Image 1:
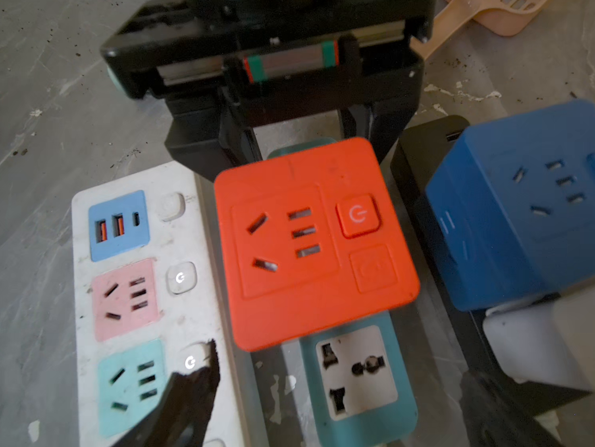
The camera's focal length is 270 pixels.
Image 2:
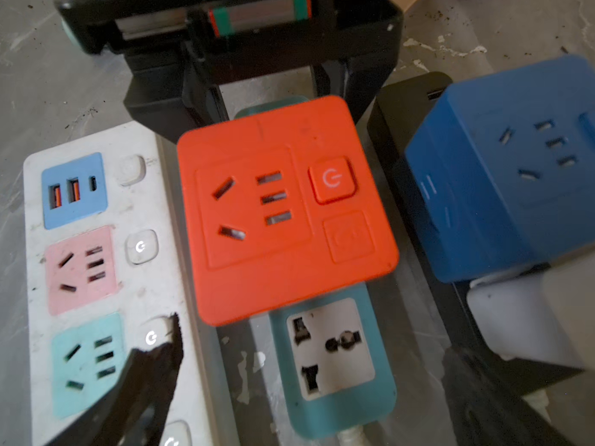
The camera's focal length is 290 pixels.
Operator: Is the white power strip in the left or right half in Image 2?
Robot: left
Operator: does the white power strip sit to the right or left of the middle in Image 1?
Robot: left
